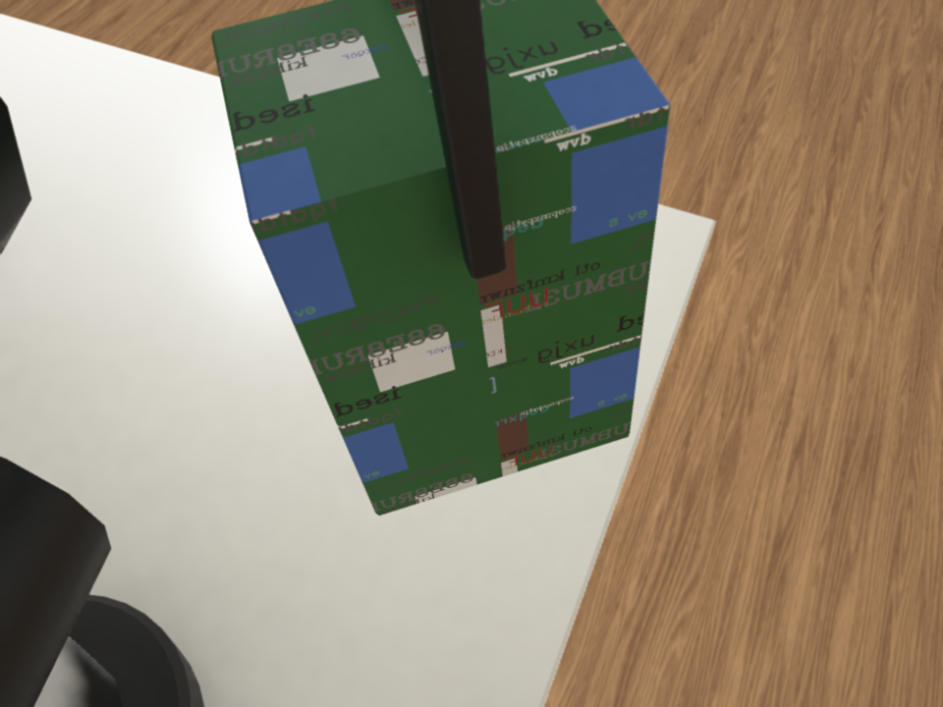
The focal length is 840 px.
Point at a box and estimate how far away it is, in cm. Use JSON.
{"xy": [390, 241], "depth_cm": 16.0}
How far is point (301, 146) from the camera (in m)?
0.156
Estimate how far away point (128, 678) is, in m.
0.369
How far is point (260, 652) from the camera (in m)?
0.410
